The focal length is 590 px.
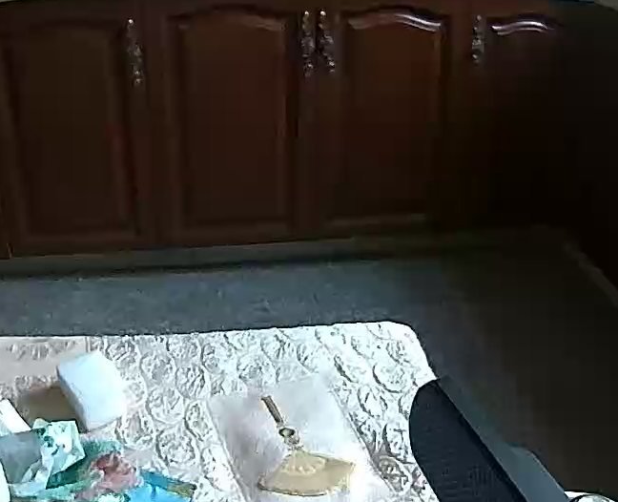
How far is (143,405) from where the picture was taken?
453 millimetres

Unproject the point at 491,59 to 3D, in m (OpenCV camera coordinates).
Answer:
(0.501, -0.481, 1.445)

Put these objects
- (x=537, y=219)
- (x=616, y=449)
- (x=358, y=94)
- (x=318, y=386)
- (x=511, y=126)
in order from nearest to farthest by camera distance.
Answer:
(x=318, y=386) < (x=616, y=449) < (x=358, y=94) < (x=511, y=126) < (x=537, y=219)

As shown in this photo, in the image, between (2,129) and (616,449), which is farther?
(2,129)

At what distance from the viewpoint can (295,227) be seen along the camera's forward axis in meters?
1.562

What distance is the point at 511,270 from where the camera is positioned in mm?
1661

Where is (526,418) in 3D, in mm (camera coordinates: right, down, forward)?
(486, 355, 1183)

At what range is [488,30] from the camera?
4.605 ft

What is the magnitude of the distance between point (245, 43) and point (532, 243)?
1.094 meters

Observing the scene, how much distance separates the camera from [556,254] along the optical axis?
1755 millimetres

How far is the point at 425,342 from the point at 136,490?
110.6cm

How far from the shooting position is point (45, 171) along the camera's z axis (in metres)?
1.315

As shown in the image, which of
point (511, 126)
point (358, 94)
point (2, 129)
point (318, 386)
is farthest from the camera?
point (511, 126)

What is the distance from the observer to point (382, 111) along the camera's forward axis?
1.450m

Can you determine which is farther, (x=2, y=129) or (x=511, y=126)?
(x=511, y=126)

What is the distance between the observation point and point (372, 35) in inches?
52.84

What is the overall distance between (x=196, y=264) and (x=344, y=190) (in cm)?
44.3

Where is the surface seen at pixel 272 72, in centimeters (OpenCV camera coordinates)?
(-7.5, -41.4, 133.2)

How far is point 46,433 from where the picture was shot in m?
0.303

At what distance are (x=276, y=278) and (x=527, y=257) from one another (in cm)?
78.4

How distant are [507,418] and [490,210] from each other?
0.695 m

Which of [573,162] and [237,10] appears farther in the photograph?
[573,162]

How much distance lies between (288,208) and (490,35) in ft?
2.308
